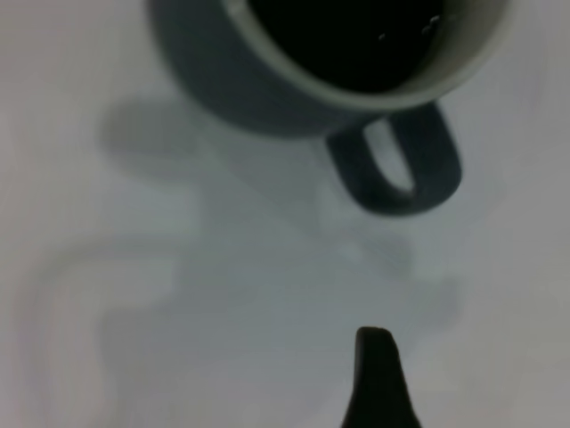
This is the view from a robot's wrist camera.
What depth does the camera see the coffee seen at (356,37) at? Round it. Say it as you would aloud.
Twenty-two centimetres.

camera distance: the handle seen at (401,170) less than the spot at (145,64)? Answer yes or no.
No.

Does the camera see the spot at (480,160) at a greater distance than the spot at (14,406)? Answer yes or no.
Yes.

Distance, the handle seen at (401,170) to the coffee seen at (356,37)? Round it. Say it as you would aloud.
Six centimetres.

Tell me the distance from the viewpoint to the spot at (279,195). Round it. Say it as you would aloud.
Twenty-three centimetres.

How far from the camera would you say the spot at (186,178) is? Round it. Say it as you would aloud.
Twenty-one centimetres.

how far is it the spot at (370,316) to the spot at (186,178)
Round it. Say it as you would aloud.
Eleven centimetres.

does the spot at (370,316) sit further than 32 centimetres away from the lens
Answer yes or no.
No.

